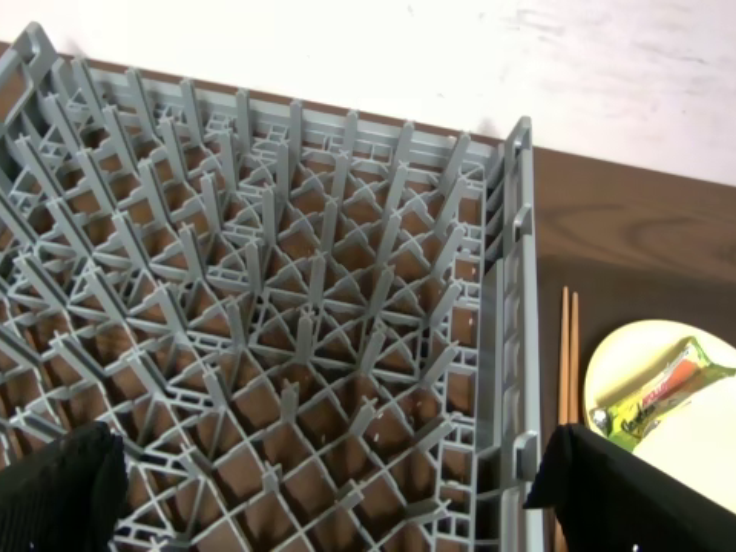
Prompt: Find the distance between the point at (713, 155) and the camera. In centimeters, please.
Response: Maybe 58.7cm.

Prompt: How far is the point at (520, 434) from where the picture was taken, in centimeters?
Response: That's 33.7cm.

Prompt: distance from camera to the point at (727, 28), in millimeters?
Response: 470mm, roughly.

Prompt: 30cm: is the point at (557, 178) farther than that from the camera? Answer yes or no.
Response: yes

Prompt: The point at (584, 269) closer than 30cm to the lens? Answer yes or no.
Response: no

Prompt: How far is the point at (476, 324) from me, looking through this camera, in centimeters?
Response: 45.9cm from the camera.

